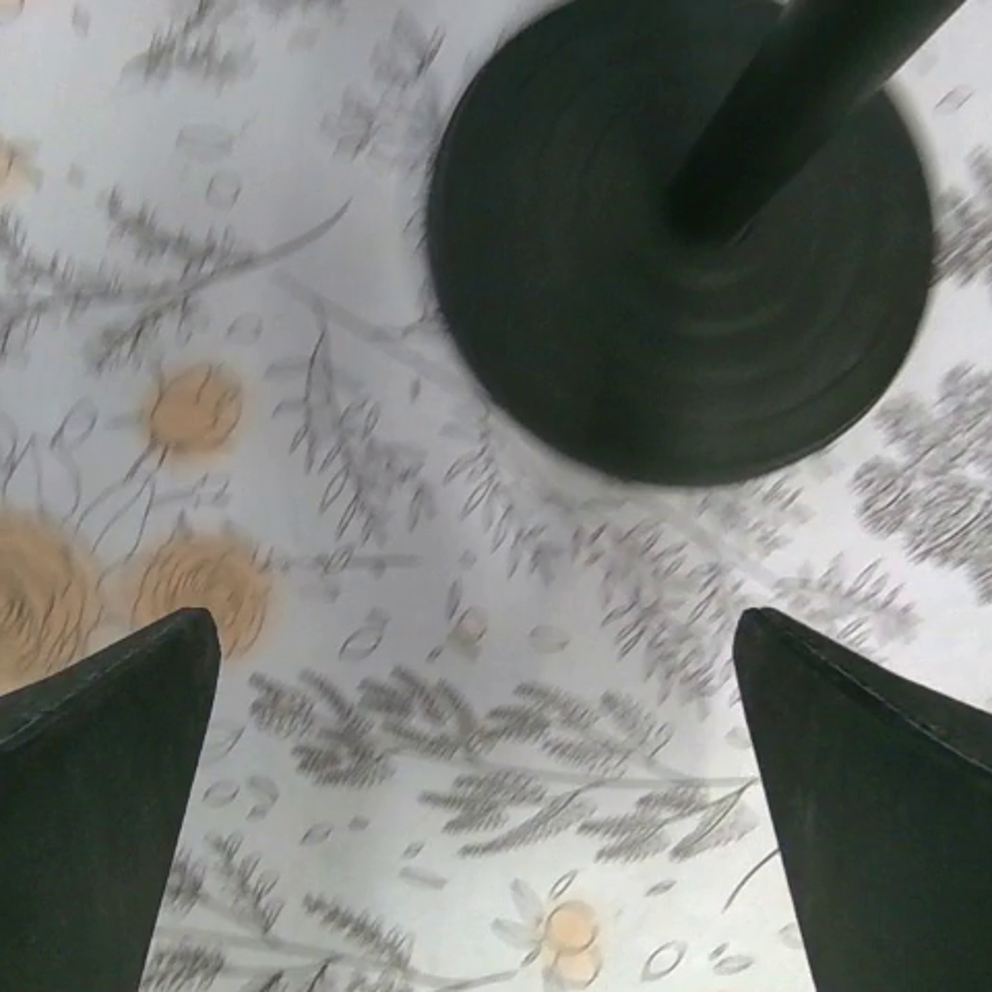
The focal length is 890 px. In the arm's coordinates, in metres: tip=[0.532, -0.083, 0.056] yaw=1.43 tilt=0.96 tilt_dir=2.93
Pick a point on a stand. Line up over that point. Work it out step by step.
Stand: pixel (680, 222)
Going straight down, the gripper lands at: (465, 609)
Offset right in the picture ≈ 0.041 m
Offset up in the picture ≈ 0.076 m
Picture right, in the arm's axes = (cos(yaw), sin(yaw)) = (cos(1.43), sin(1.43)) = (0.140, 0.990)
Picture up, in the arm's axes = (-sin(yaw), cos(yaw)) = (-0.990, 0.140)
Move = offset right · picture right + offset up · picture up = 0.041 · (0.140, 0.990) + 0.076 · (-0.990, 0.140) = (-0.070, 0.051) m
Goal = tip + move = (0.532, -0.083) + (-0.070, 0.051) = (0.462, -0.032) m
Distance to move = √((-0.070)² + 0.051²) = 0.087 m
Lined up already (within 0.02 m)? 0.087 ≥ 0.02, so no
